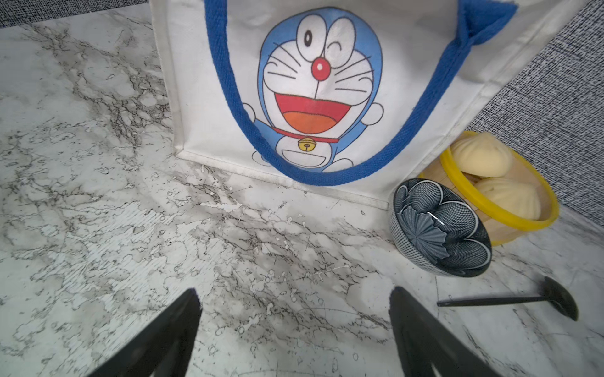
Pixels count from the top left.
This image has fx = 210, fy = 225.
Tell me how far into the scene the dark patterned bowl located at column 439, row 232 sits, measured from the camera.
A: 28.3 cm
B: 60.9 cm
A
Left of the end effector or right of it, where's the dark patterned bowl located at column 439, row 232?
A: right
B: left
A
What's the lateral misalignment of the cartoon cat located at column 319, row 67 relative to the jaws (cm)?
right by 2.0 cm
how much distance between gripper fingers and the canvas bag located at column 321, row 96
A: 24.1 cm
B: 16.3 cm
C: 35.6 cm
B
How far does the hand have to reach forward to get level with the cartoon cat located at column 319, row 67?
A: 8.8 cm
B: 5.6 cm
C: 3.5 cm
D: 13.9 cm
D
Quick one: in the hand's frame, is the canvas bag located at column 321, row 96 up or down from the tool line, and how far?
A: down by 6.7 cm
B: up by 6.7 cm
B
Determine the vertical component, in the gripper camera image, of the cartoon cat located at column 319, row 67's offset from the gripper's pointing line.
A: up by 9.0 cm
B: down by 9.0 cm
A
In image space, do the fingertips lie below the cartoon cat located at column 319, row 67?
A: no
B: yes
B
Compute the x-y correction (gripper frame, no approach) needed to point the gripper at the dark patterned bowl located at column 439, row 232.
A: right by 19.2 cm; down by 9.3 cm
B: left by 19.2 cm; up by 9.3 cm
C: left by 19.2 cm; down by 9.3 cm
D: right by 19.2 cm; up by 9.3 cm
A
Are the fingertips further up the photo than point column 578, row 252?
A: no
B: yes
A
